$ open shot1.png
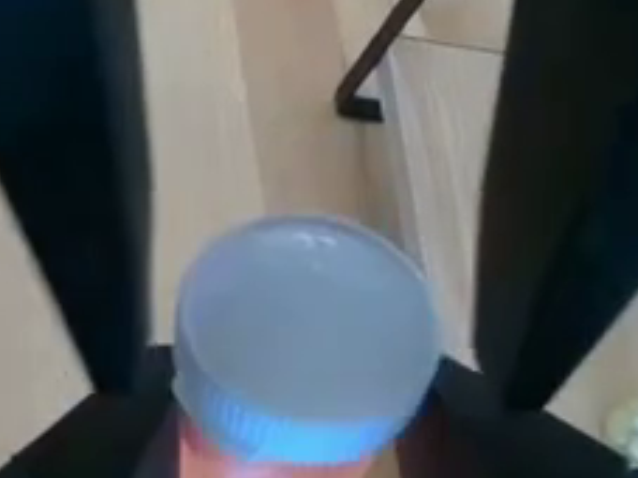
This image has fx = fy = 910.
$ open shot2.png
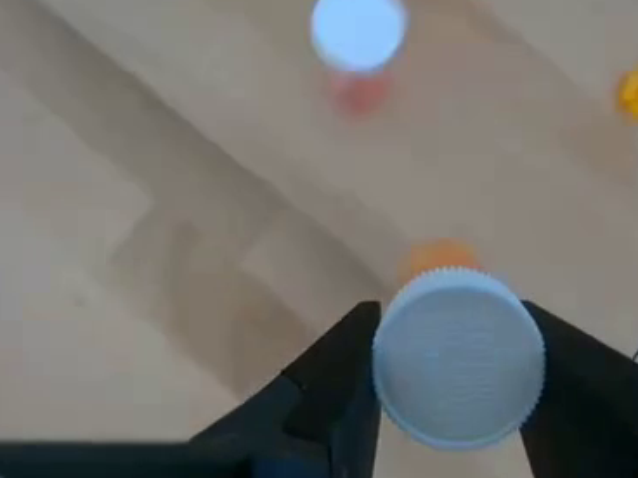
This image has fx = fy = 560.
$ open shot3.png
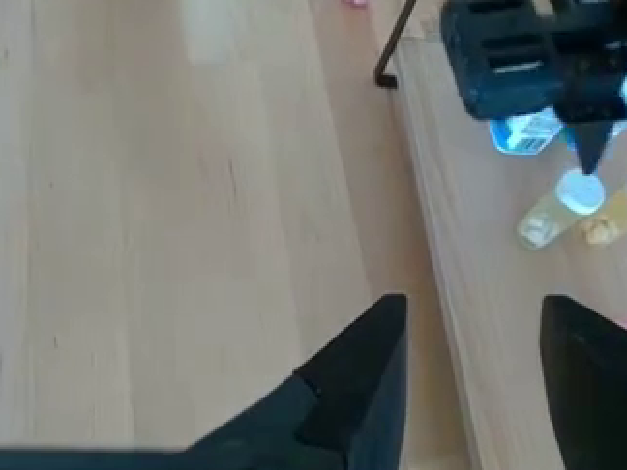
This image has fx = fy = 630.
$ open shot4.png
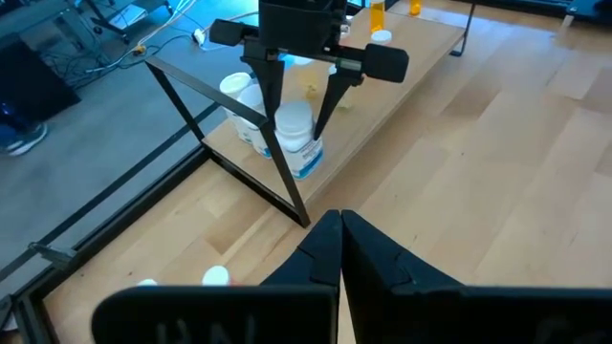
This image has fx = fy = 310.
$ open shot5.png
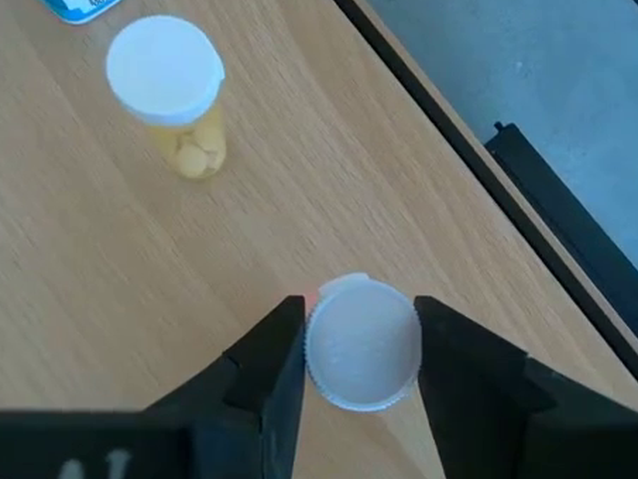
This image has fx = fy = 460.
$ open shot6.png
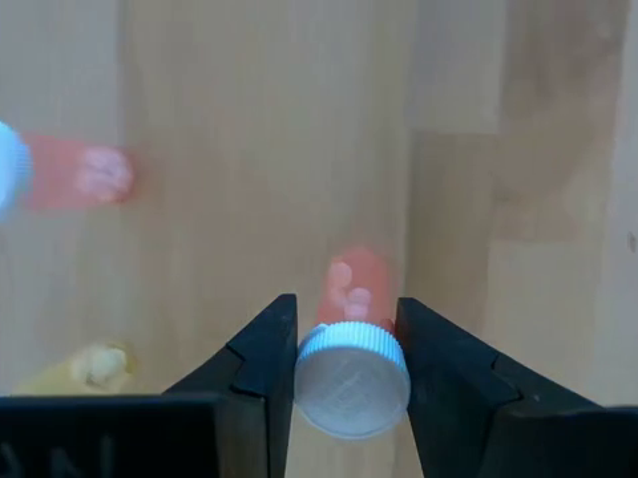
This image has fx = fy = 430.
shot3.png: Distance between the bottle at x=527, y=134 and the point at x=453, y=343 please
Best guess: 5.8 inches.
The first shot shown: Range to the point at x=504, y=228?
About 3.4 inches from the camera.
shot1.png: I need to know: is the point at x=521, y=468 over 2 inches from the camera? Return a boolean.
True
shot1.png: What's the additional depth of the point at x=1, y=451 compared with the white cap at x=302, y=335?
By about 7.0 inches.
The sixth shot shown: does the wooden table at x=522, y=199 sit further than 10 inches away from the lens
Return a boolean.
False
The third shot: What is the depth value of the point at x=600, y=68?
Close to 9.3 inches.
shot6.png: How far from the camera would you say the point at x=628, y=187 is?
Somewhere near 7.5 inches.
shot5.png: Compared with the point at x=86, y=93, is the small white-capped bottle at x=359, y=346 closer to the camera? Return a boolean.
True
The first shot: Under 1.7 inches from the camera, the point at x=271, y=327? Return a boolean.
False
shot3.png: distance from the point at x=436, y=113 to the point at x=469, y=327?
Roughly 5.8 inches in a straight line.
